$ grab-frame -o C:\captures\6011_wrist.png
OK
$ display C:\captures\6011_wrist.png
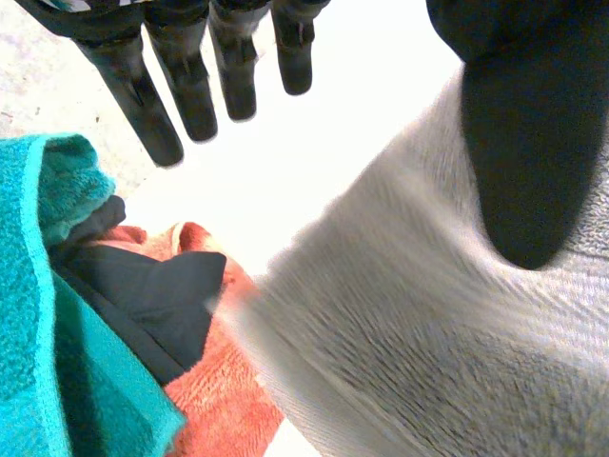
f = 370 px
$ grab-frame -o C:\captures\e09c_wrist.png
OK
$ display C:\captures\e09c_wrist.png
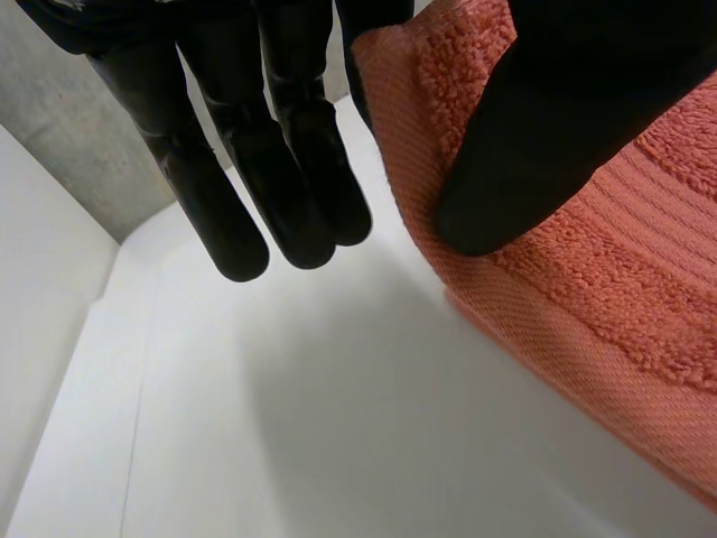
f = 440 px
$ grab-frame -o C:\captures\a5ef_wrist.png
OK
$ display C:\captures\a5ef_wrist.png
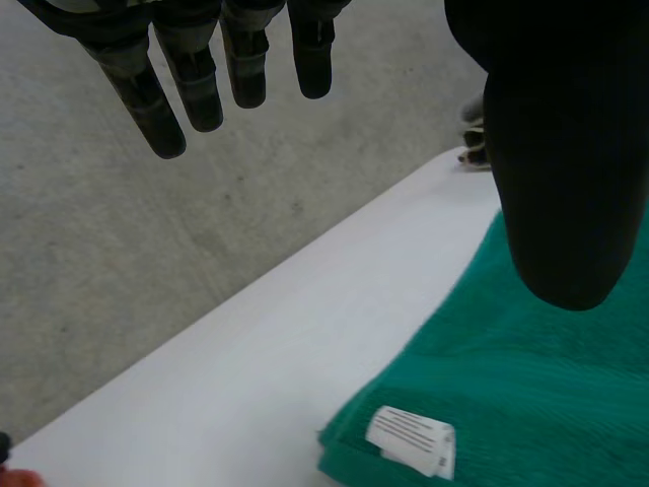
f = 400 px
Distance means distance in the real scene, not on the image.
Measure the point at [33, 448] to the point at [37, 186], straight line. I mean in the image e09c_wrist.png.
11.4 inches
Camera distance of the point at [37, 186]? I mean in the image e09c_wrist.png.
17.1 inches
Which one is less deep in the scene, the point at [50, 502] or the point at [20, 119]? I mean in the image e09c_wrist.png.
the point at [50, 502]
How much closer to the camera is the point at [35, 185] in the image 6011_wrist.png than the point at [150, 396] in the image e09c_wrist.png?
1.9 inches
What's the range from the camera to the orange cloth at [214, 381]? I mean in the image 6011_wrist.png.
6.5 inches
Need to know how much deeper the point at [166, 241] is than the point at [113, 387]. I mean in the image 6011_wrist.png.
3.8 inches
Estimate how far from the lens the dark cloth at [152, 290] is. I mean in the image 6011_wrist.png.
8.3 inches
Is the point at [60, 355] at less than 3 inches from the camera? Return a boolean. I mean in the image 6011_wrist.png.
false
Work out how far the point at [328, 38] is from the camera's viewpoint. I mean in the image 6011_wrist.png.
17.3 inches
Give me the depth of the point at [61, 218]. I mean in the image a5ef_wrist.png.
21.9 inches
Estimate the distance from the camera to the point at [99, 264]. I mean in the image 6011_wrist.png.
8.8 inches
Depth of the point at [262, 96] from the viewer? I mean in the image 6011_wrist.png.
18.2 inches
